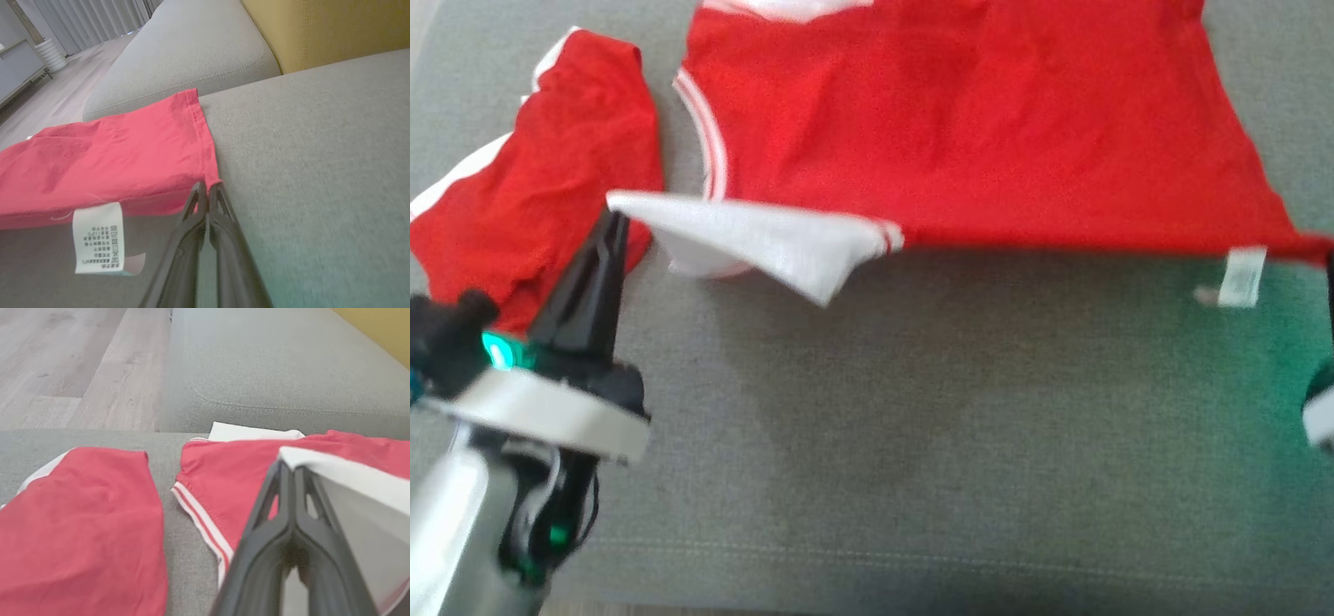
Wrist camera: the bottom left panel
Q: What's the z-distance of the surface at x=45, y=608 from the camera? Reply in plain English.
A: 8.3 in from the camera.
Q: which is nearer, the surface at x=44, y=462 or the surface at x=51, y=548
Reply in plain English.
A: That's the surface at x=51, y=548.
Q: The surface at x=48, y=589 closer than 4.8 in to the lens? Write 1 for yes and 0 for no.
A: 0
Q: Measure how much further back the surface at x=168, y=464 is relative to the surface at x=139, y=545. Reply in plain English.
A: 5.1 in.
